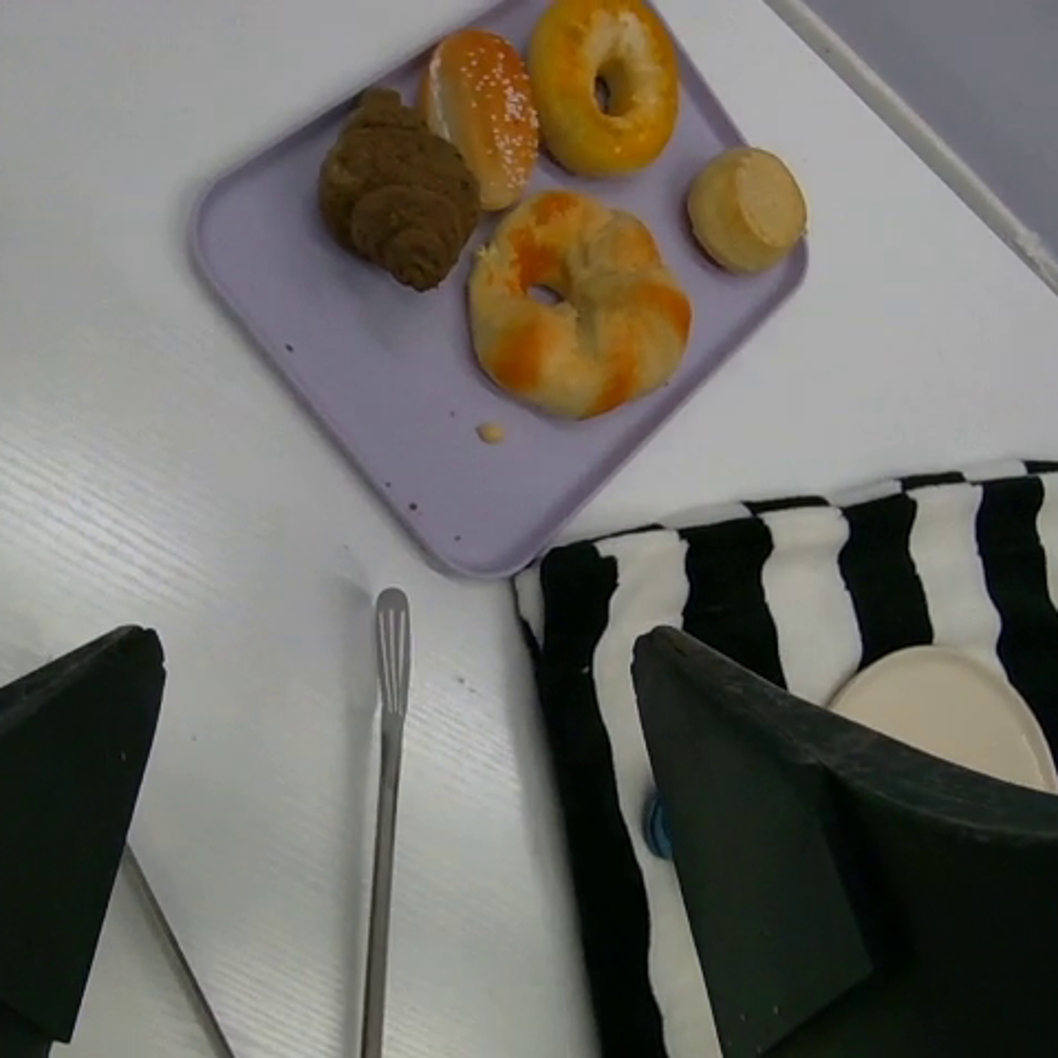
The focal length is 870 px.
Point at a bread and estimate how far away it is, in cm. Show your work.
Position in the image: (477, 98)
Edges: (443, 43), (530, 176)
Apparent span = √((530 − 443)² + (176 − 43)²) = 159 px
Real span ≈ 7.0 cm
Depth = focal length × real span ÷ apparent span = 870 × 7.0 ÷ 159 = 38.3 cm
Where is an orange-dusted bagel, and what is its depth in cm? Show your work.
Position in the image: (585, 353)
Edges: (514, 212), (624, 400)
Apparent span = √((624 − 514)² + (400 − 212)²) = 218 px
Real span ≈ 10.3 cm
Depth = focal length × real span ÷ apparent span = 870 × 10.3 ÷ 218 = 41.1 cm
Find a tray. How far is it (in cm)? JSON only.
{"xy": [369, 351], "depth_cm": 39.2}
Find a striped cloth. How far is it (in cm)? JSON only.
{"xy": [1001, 563], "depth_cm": 52.7}
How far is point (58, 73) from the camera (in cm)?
35.6
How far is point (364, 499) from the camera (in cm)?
38.6
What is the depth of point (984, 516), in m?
0.521
